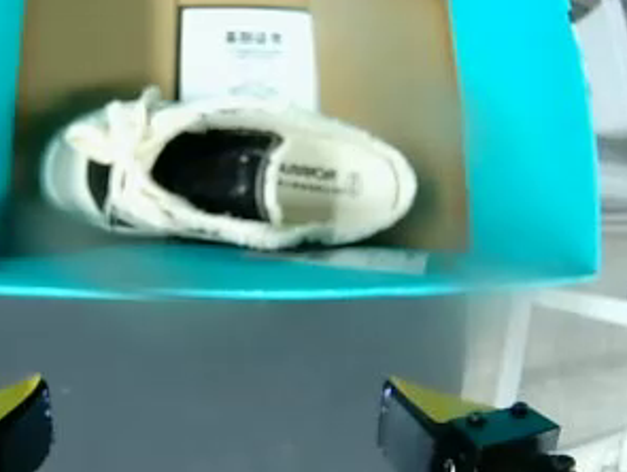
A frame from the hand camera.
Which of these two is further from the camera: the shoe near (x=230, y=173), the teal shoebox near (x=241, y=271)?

The shoe is further away.

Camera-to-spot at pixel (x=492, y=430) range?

I'd estimate 0.085 m.

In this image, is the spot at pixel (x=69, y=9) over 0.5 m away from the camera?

No.

